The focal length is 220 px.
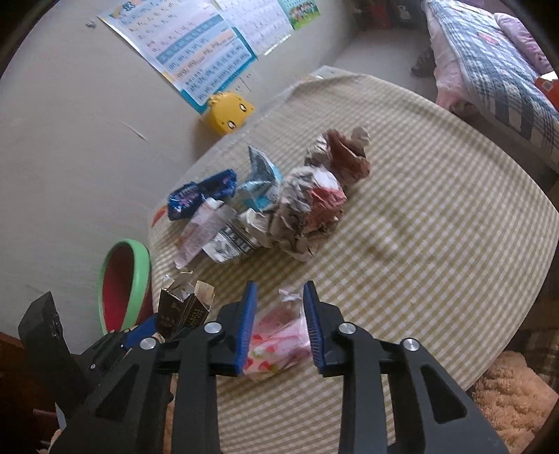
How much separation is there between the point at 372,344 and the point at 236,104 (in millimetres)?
804

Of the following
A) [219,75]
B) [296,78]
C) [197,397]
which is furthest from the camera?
[296,78]

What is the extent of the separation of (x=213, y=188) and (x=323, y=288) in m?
0.220

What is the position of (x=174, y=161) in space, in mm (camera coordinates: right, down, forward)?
(-358, -251, 635)

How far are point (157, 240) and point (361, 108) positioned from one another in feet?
1.387

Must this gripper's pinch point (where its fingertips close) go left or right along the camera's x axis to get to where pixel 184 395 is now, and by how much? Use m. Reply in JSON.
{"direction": "left", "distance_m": 0.029}

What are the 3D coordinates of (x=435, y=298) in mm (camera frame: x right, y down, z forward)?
(144, 59, 156)

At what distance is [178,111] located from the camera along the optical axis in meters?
0.570

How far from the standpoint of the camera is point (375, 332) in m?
0.170

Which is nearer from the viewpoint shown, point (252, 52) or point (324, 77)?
point (324, 77)

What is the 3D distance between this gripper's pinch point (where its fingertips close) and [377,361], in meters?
0.078

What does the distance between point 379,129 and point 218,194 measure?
24.8 centimetres

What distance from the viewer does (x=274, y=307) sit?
8.75 inches

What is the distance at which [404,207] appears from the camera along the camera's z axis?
199mm

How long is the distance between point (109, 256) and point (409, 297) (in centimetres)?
58.9

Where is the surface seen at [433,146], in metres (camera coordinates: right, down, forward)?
(0.194, -0.112, 0.204)

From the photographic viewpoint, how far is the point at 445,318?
0.470ft

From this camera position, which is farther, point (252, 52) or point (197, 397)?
point (252, 52)

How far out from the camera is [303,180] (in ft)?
0.610

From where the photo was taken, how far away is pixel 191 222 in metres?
0.280

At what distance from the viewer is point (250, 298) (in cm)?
10.5

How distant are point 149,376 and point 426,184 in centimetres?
27.4

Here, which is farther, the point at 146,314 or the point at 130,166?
the point at 130,166

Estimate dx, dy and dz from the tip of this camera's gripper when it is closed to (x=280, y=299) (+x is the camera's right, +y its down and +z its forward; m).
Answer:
(-0.001, 0.032, 0.095)

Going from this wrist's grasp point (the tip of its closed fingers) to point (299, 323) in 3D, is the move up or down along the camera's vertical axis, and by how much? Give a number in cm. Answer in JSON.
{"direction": "down", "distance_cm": 4.3}

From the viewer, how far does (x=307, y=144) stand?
0.289m

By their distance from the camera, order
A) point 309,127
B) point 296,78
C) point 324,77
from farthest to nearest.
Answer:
point 296,78, point 324,77, point 309,127
